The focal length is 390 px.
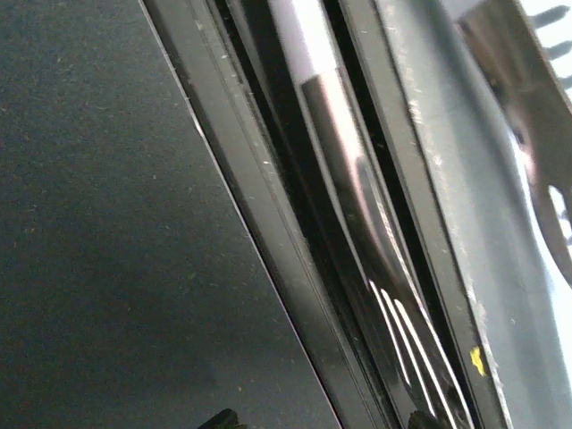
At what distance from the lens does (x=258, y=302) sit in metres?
0.124

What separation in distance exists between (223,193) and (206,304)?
0.114 ft

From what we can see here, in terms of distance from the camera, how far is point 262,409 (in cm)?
13.2

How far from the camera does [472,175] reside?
0.123 meters

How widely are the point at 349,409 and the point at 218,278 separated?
0.068 meters

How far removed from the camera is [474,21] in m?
0.109

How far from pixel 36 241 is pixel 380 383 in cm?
11.8

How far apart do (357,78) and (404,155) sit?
0.027m

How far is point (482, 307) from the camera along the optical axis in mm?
134

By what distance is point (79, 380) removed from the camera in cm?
12.1

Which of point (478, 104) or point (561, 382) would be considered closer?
point (478, 104)

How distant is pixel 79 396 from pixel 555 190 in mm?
163

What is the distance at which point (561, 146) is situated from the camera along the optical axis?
0.366 feet

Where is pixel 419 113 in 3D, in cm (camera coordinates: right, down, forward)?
(4.1, -3.1, 11.6)

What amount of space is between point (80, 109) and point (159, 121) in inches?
0.76

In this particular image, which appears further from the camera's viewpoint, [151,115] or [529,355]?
[529,355]

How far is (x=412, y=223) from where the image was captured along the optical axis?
0.412ft

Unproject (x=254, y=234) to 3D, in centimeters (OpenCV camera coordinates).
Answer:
(-0.9, 0.6, 12.0)

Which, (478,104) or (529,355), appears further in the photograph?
(529,355)

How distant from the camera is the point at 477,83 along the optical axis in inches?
4.61

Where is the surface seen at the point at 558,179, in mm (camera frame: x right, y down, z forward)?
(88, -11, 117)
